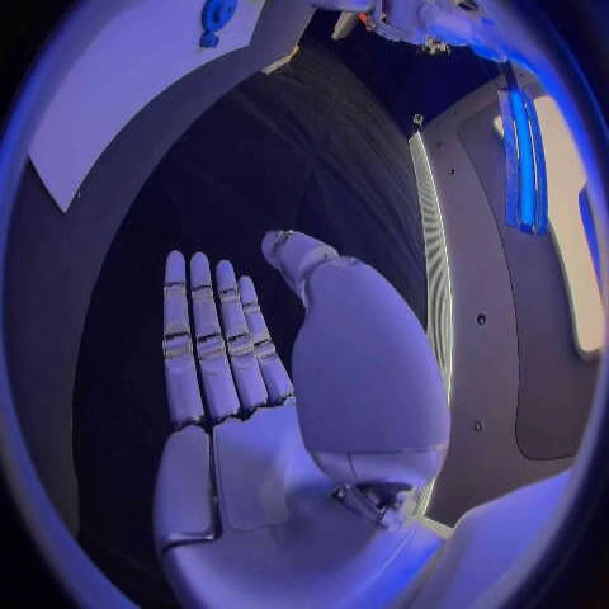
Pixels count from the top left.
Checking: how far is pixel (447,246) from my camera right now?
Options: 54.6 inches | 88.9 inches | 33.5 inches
54.6 inches
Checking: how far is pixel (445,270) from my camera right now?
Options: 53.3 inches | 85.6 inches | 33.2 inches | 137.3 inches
53.3 inches
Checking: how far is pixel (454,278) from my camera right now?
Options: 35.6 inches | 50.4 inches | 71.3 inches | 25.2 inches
50.4 inches
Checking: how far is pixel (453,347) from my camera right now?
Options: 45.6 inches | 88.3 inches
45.6 inches
